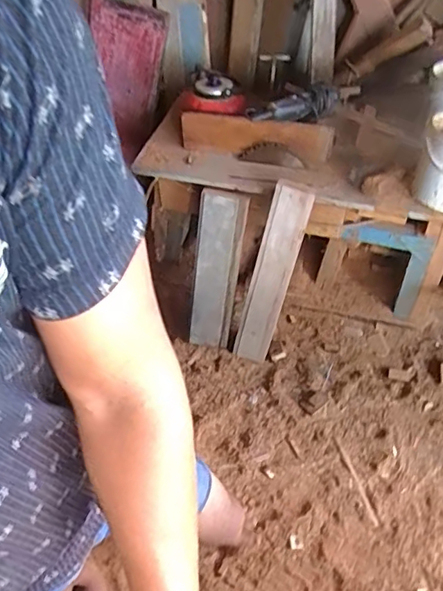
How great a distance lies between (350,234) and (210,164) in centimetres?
48.4

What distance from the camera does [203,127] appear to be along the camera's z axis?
155.7 cm

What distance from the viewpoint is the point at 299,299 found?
180.6 cm

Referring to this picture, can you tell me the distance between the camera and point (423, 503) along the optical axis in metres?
1.421

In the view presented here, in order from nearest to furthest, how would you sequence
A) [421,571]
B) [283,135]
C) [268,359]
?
[421,571]
[283,135]
[268,359]

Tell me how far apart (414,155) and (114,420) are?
133.7cm

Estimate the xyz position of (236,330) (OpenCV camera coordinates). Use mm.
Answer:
(50, 116, 1698)

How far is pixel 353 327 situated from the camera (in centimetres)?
178.4

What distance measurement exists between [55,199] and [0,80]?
5.9 cm

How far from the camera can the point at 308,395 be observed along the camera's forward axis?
1.617 m

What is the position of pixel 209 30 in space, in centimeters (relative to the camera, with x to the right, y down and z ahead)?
(-4.7, -103.8, 206.0)

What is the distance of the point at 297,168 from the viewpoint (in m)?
1.527

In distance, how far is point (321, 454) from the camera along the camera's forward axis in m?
1.498

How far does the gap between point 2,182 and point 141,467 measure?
0.224m

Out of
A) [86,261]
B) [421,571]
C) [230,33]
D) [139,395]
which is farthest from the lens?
[230,33]

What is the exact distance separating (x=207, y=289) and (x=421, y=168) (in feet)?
2.276

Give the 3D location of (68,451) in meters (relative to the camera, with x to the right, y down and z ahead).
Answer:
(-0.123, 0.125, 0.409)

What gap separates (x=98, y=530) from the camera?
1.855 ft

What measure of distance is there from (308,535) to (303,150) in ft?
3.505

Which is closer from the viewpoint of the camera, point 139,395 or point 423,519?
point 139,395

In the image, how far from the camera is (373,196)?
4.705 feet

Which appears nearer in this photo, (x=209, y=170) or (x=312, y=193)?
(x=312, y=193)

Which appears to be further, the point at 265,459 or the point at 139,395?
the point at 265,459
